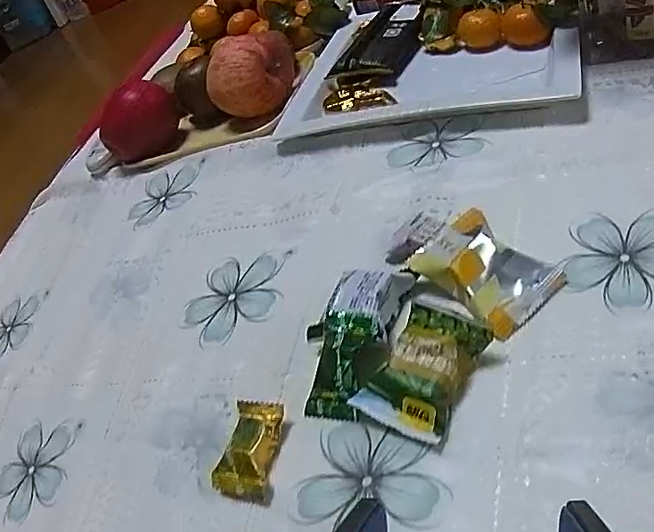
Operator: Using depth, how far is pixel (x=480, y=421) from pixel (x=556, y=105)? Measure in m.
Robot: About 0.273 metres, straight-line.
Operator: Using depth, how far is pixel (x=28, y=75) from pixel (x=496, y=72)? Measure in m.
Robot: About 2.795 metres, straight-line.
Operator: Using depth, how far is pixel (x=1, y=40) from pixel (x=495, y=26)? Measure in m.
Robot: About 3.484 metres, straight-line.
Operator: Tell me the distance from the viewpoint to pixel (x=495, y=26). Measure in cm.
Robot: Estimated at 55.0 centimetres.
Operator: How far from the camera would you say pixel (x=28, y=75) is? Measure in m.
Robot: Roughly 2.753 metres from the viewpoint.
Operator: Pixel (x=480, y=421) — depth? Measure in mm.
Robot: I'd estimate 309 millimetres.
